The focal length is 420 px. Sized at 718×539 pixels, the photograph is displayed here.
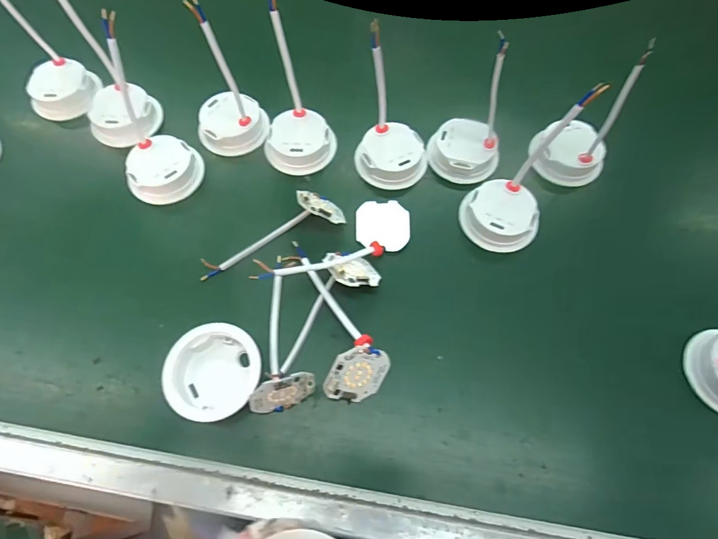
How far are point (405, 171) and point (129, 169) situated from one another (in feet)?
0.867

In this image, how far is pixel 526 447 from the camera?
0.323 meters

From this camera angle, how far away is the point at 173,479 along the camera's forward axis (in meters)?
0.308

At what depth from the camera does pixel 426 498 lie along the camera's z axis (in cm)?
31.7

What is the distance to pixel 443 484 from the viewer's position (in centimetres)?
31.6

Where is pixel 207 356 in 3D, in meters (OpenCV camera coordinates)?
(-0.124, 0.071, 0.348)

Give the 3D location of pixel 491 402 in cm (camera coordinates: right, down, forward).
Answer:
(10.7, 10.8, 34.3)

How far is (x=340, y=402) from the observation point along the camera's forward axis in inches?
13.21

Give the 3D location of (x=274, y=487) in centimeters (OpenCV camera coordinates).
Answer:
(-6.1, 15.8, 30.9)

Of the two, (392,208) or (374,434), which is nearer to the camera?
(374,434)

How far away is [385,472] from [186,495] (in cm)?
14.5

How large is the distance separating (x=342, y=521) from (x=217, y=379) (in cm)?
14.1

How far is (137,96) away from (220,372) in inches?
11.61

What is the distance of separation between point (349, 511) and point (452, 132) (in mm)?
346

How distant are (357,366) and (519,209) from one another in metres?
0.208

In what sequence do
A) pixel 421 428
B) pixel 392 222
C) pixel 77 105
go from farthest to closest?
pixel 77 105 → pixel 392 222 → pixel 421 428

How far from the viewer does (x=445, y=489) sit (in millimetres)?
316

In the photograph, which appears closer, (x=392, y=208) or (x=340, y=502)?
(x=340, y=502)

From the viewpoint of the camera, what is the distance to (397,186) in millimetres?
424

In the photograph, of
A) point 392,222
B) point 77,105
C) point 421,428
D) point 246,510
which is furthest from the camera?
point 77,105

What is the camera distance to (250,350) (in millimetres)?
335

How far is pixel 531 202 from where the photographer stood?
0.392 meters

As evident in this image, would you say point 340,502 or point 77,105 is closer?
point 340,502
